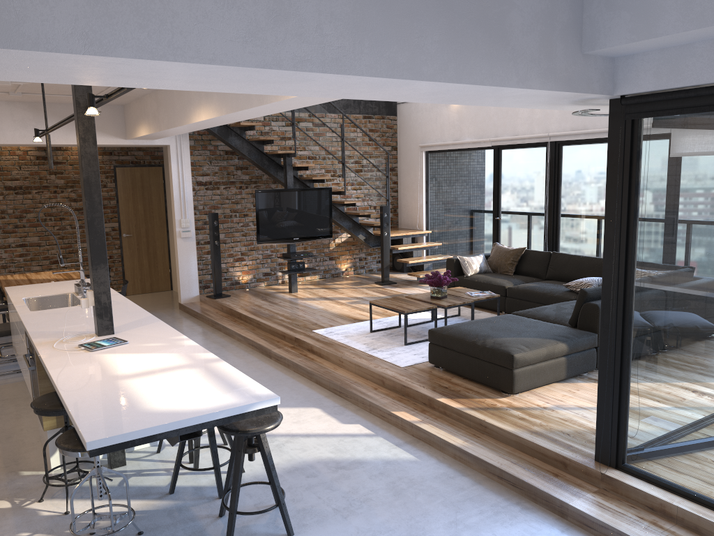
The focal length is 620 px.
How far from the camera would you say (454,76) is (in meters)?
2.56

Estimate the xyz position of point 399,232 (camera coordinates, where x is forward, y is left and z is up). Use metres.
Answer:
(10.14, -0.69, 0.75)

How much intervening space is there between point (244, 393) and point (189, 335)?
496cm

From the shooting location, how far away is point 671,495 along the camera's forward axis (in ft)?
10.6

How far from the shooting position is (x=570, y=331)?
16.8ft

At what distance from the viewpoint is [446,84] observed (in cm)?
259

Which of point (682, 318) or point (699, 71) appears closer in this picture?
point (699, 71)

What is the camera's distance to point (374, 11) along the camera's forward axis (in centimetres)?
231

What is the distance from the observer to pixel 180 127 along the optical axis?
648cm

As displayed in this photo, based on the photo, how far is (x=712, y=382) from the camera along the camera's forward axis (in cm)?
304

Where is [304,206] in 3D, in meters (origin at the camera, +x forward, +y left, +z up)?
(8.80, 0.75, 1.00)

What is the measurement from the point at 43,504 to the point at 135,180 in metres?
7.26

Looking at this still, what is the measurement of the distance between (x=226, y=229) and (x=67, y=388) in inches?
251

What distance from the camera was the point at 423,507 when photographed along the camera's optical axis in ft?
11.6

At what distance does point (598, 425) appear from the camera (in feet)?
11.7

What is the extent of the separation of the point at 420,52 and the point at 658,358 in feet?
6.72

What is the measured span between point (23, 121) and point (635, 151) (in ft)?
23.6

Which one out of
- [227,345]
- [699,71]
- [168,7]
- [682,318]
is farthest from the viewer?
[227,345]

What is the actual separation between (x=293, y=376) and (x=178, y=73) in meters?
4.11

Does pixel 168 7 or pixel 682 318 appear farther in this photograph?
pixel 682 318

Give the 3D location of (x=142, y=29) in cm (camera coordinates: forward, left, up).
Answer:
(188, 65, 75)

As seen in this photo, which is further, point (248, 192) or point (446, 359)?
point (248, 192)

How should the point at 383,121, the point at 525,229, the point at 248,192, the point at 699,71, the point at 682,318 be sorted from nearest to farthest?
1. the point at 699,71
2. the point at 682,318
3. the point at 525,229
4. the point at 248,192
5. the point at 383,121
